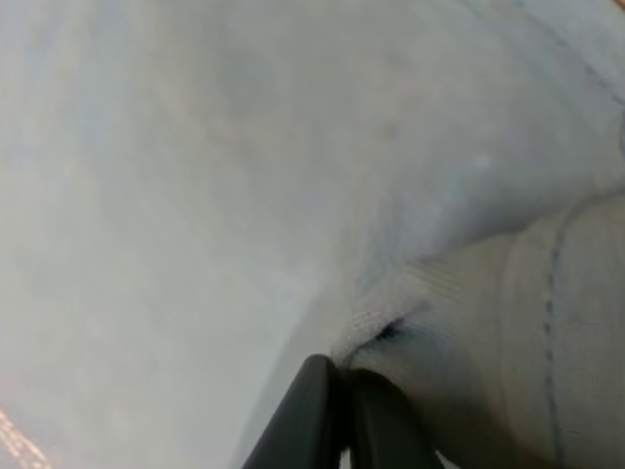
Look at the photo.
To be aimed dead at the cloth seen at (188, 79), I should move in my camera view up.
With respect to the gripper tips, the lateral displacement of the cloth seen at (188, 79) is 3.3cm left.
The along-axis distance from the fingertips to the cloth seen at (188, 79) works out to 5.1cm.
